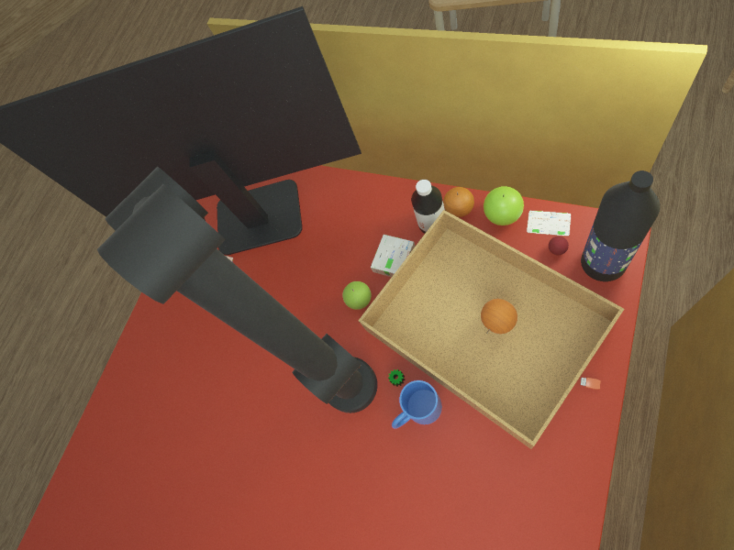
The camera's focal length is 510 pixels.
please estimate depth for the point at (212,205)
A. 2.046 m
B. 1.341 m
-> B
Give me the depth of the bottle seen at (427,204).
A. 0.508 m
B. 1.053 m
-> B
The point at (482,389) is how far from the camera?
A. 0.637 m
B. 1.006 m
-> B
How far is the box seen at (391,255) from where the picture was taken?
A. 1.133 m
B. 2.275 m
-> A
